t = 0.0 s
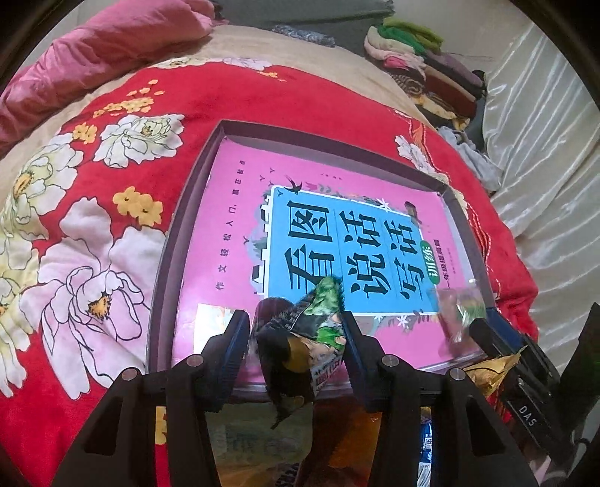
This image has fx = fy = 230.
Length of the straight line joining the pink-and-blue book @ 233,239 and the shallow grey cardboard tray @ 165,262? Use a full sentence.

The shallow grey cardboard tray @ 165,262 lies at a distance from the pink-and-blue book @ 233,239 of about 5.8 centimetres.

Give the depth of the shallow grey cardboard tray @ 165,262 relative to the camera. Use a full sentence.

In camera coordinates, the shallow grey cardboard tray @ 165,262 has a depth of 11.9 centimetres.

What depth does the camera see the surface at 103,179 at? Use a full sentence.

In camera coordinates, the surface at 103,179 has a depth of 13.4 centimetres.

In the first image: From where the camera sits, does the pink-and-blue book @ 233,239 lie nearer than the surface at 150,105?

Yes.

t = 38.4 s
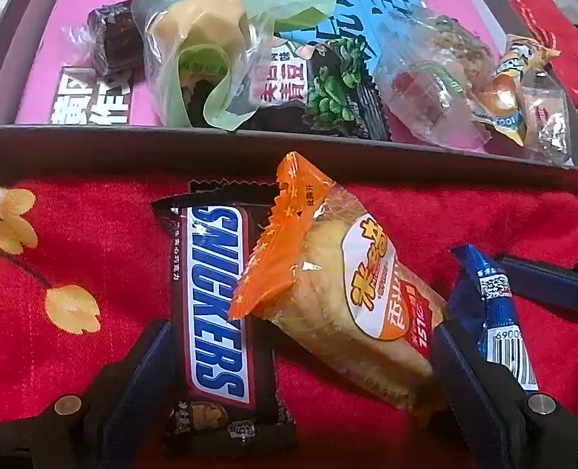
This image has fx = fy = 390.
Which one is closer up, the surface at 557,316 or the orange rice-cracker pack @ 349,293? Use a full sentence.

In this photo, of the surface at 557,316 and the orange rice-cracker pack @ 349,293, the one closer to the camera is the orange rice-cracker pack @ 349,293.

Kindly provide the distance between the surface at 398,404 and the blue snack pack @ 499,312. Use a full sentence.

As the crow flies, the surface at 398,404 to the blue snack pack @ 499,312 is 4.6 centimetres.

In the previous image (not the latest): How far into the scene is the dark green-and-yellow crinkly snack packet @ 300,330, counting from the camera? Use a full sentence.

The depth at the dark green-and-yellow crinkly snack packet @ 300,330 is 9.6 centimetres.

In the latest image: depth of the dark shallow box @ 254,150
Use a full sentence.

Looking through the camera, the dark shallow box @ 254,150 is about 11.2 centimetres away.

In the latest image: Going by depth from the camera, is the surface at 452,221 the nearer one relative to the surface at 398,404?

No.

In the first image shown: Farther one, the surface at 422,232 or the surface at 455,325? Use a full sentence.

For the surface at 422,232 versus the surface at 455,325, the deeper object is the surface at 422,232.

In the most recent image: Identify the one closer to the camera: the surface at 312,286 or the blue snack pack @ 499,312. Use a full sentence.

When the surface at 312,286 and the blue snack pack @ 499,312 are compared by distance to the camera, the closer is the surface at 312,286.

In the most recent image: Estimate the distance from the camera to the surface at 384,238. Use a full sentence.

Looking through the camera, the surface at 384,238 is about 10.8 centimetres away.

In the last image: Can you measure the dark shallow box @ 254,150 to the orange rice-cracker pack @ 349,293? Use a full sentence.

The distance of the dark shallow box @ 254,150 from the orange rice-cracker pack @ 349,293 is about 5.0 centimetres.

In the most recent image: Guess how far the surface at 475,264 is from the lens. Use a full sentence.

Along the camera's viewing axis, the surface at 475,264 is 12.7 centimetres out.

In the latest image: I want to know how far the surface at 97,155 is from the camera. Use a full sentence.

Looking through the camera, the surface at 97,155 is about 9.9 centimetres away.

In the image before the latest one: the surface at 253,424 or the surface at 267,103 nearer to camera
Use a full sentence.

Between the surface at 253,424 and the surface at 267,103, the one more in the foreground is the surface at 253,424.

